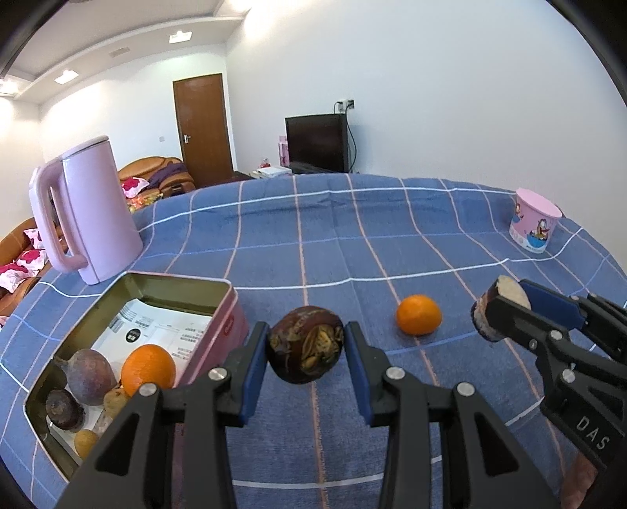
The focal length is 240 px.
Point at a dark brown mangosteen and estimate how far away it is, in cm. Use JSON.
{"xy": [305, 342], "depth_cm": 9.9}
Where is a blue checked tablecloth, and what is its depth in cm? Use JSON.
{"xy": [353, 235], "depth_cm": 32.7}
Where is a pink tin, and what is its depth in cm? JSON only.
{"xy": [172, 281], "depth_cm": 19.9}
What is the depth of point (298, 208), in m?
0.353
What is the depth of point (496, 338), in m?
0.108
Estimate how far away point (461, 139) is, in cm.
86.0
